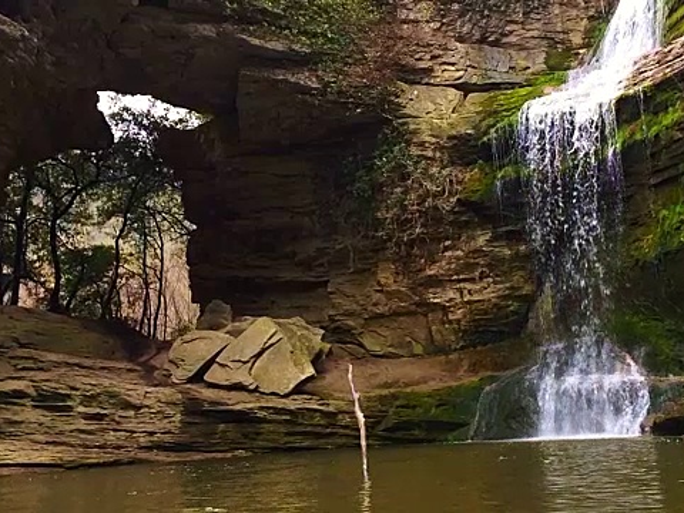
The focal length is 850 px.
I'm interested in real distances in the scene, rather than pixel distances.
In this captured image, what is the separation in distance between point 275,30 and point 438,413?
8.56 m

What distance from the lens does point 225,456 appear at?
42.2 ft

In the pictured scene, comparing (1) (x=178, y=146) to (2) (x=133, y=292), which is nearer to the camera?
(1) (x=178, y=146)

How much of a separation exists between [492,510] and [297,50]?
542 inches

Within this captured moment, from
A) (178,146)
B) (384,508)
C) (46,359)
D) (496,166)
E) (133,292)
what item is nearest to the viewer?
(384,508)

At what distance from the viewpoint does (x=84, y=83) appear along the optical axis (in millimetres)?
17228

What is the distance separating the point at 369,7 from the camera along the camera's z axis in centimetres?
1927

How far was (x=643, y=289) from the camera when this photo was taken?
14.5 meters

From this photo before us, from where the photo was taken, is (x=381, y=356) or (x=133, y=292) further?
(x=133, y=292)

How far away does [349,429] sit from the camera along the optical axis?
13.6 meters

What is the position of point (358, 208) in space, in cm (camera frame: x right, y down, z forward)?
(36, -106, 1877)

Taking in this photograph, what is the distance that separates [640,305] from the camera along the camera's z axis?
14529 millimetres

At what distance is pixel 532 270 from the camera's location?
16.6m

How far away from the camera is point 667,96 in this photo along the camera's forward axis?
14450 millimetres

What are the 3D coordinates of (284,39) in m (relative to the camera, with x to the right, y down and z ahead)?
(-1.19, -4.49, 17.59)

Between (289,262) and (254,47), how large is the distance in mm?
4794

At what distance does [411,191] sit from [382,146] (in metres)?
1.29

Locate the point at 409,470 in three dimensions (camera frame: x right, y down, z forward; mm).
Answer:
(678, 2147, 8480)

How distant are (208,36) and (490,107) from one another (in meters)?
6.14

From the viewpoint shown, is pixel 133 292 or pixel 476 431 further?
pixel 133 292

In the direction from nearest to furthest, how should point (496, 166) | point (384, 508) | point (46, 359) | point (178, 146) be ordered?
point (384, 508) → point (46, 359) → point (496, 166) → point (178, 146)

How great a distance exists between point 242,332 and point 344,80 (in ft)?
19.8

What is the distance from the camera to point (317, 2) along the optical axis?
59.1 ft
